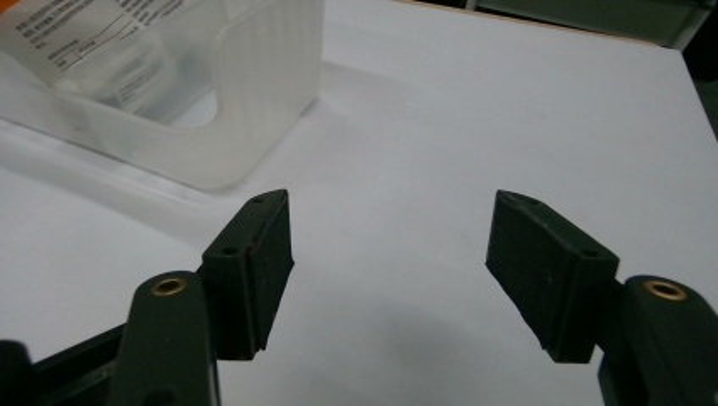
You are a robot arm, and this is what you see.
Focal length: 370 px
Camera-wise, the container @ (254, 76) or the spot at (461, 114), which is closer?
The container @ (254, 76)
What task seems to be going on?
A gripper with open jaws seems to be getting ready to pick something up or put something down at a table.
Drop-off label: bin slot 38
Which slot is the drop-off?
The drop-off is bin slot 38.
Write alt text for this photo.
Two black gripper fingers held apart over a white tabletop, with a translucent plastic bin at the upper left.
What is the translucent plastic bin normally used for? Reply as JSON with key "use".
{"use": "holding or storing items"}
I'd like the distance from the camera to the spot at (244, 225). Use mm.
Roughly 82mm
